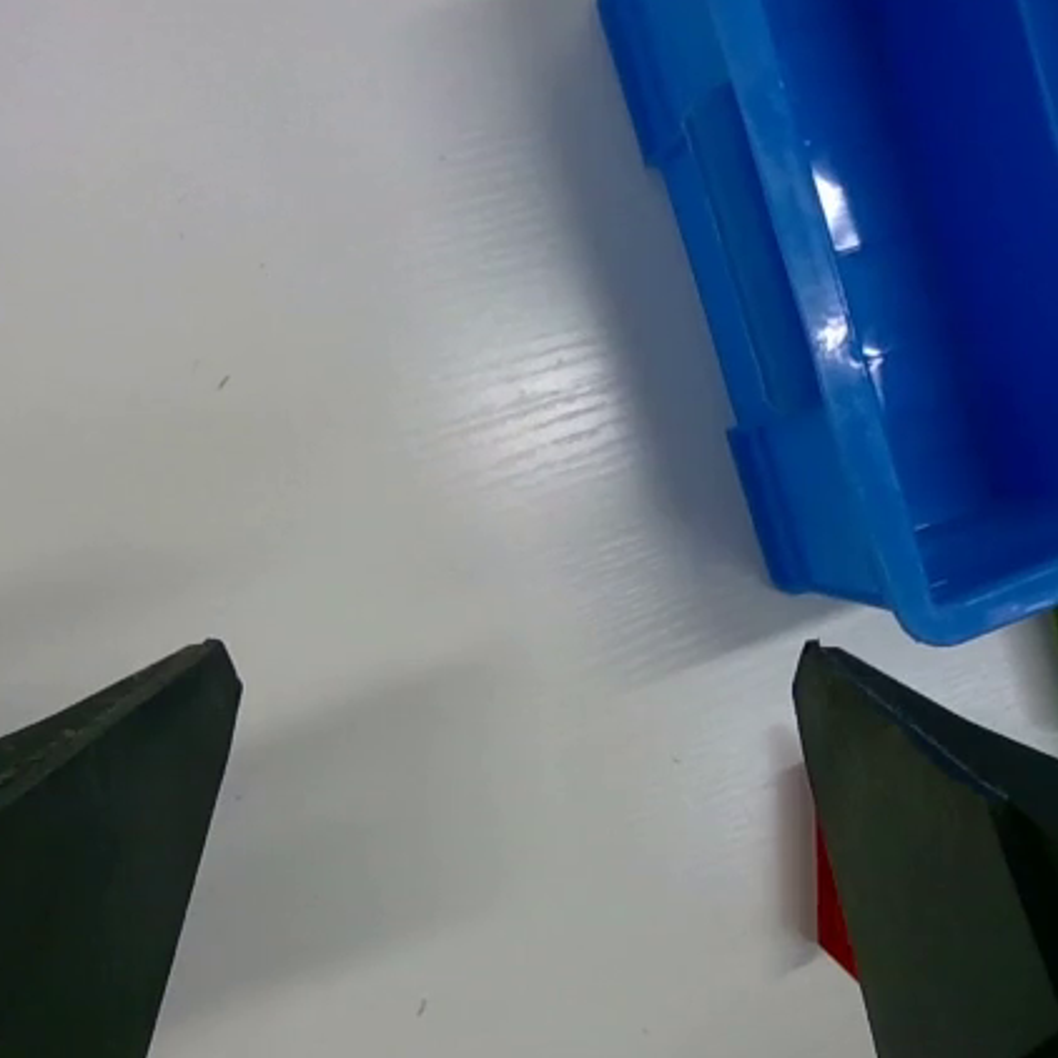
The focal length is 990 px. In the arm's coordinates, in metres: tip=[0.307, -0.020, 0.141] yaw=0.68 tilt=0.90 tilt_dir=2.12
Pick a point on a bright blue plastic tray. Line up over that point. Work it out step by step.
Bright blue plastic tray: at (1011, 204)
Spot straight below the gripper: (454, 618)
Gap right in the image ≈ 0.151 m
Gap up in the image ≈ 0.114 m
Image right, in the arm's axes = (cos(yaw), sin(yaw)) = (cos(0.68), sin(0.68)) = (0.778, 0.629)
Image up, in the arm's axes = (-sin(yaw), cos(yaw)) = (-0.629, 0.778)
Move = gap right × image right + gap up × image up = 0.151 × (0.778, 0.629) + 0.114 × (-0.629, 0.778) = (0.046, 0.184) m
New position = tip + move = (0.307, -0.020) + (0.046, 0.184) = (0.353, 0.164) m
Distance to move = √(0.046² + 0.184²) = 0.190 m
Lined up before moving (within 0.02 m)? 0.190 ≥ 0.02, so no
